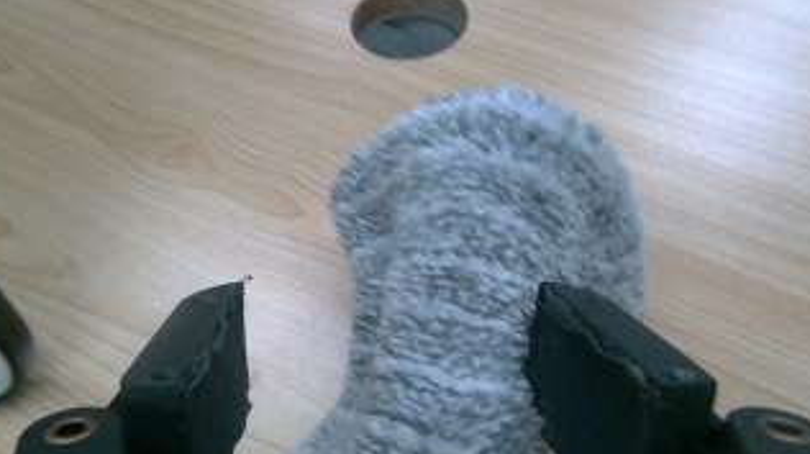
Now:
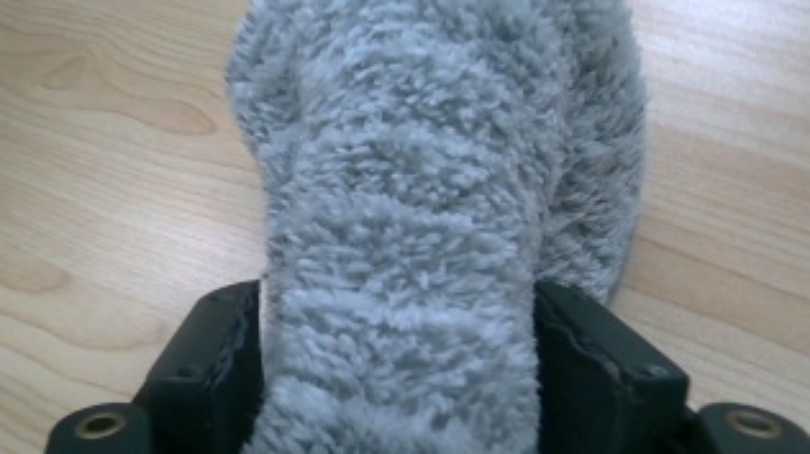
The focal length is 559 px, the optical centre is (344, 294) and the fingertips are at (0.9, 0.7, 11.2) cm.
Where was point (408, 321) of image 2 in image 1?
[465, 388]
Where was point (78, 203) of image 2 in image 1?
[187, 265]
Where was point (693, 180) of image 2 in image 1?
[687, 290]
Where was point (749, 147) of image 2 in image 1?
[733, 266]
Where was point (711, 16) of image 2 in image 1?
[704, 155]
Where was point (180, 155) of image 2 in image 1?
[274, 233]
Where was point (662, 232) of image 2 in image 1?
[663, 329]
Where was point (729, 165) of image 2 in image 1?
[716, 280]
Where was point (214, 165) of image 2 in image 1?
[301, 244]
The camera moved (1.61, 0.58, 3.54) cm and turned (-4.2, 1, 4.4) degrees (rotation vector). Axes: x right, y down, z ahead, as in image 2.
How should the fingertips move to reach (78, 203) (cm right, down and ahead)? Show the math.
Same point in image 1: (187, 265)
Lens distortion: small
Corrected for the turn = (187, 265) rotated by (4.2, -1, -4.4) degrees = (172, 236)
Parallax in x = 172 - 78 = 94 px
Pixels from centre = 172 - 344 = -172 px
Depth = (focal length * move right - pixels from centre * move ahead) / parallax = (559 * 1.61 - (-172) * 3.54) / 94 = (899.99 - (-608.88)) / 94 = 1508.87 / 94 = 16.1 cm
Right of the camera = (x - centre x) * depth / focal length = (78 - 344) * 16.1 / 559 = -7.7 cm
Down from the camera = (y - centre y) * depth / focal length = (203 - 294) * 16.1 / 559 = -2.6 cm
From the fingertips = (right, down, depth) - fingertips = (-7.7, -2.6, 16.1) - (0.9, 0.7, 11.2) = (-8.6, -3.3, 4.9) cm
Between the fingers? no
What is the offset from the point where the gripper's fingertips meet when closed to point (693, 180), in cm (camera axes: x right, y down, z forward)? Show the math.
Same point in image 1: (687, 290)
Lens distortion: small
Corrected for the turn = (687, 290) rotated by (4.2, -1, -4.4) degrees = (672, 223)
Parallax in y = 223 - 180 = 43 px
Pixels from centre = 223 - 294 = -71 px
Depth = (focal length * move down - pixels from centre * move ahead) / parallax = (559 * 0.58 - (-71) * 3.54) / 43 = (324.22 - (-251.34)) / 43 = 575.56 / 43 = 13.4 cm
Right of the camera = (x - centre x) * depth / focal length = (693 - 344) * 13.4 / 559 = 8.4 cm
Down from the camera = (y - centre y) * depth / focal length = (180 - 294) * 13.4 / 559 = -2.7 cm
From the fingertips = (right, down, depth) - fingertips = (8.4, -2.7, 13.4) - (0.9, 0.7, 11.2) = (7.5, -3.4, 2.2) cm
Between the fingers? no
